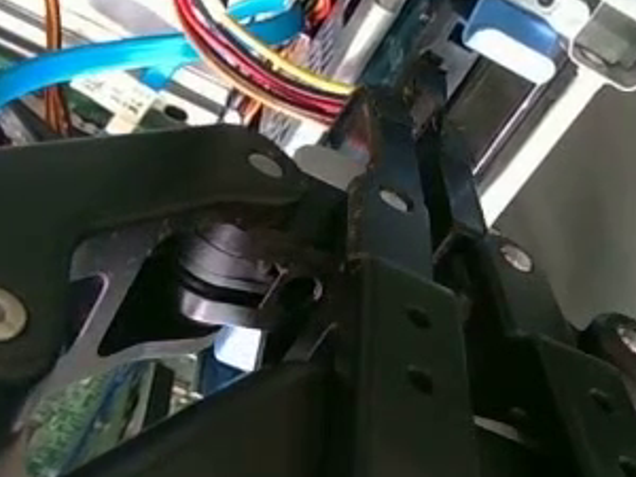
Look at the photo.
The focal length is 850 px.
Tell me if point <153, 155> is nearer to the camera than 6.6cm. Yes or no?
no

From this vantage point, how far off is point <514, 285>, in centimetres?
12.0

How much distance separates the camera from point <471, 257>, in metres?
0.129

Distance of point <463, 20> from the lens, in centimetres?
15.0

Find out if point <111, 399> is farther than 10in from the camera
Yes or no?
yes

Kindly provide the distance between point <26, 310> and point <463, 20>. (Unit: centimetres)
10.3

